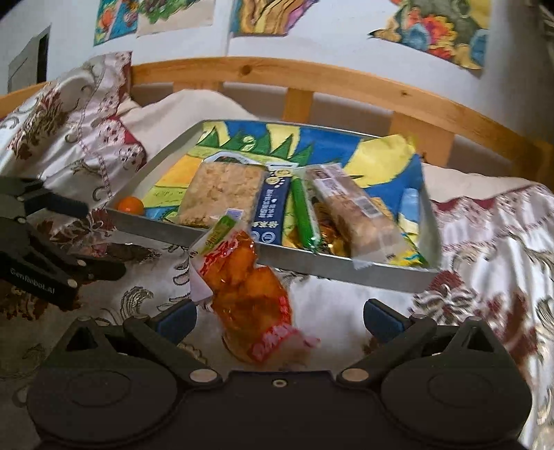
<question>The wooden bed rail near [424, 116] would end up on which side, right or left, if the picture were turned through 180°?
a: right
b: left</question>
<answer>b</answer>
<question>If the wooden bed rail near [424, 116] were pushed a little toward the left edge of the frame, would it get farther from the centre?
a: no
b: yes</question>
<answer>a</answer>
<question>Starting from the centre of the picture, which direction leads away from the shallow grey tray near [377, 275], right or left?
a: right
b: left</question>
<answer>b</answer>
